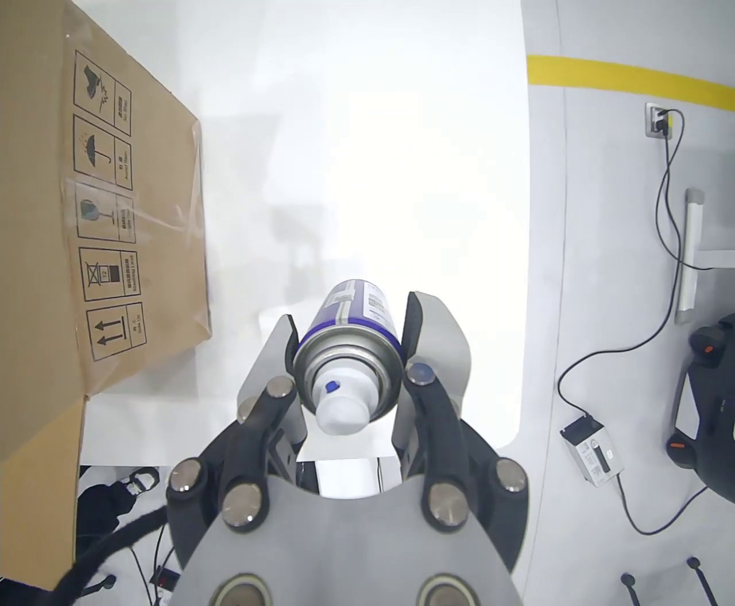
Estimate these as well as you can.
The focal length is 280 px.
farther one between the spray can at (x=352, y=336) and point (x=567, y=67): Point (x=567, y=67).
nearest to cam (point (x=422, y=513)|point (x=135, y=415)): Point (x=422, y=513).
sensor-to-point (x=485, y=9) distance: 259mm.
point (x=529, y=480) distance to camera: 1019mm.
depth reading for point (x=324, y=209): 295mm.
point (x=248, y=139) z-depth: 283mm.
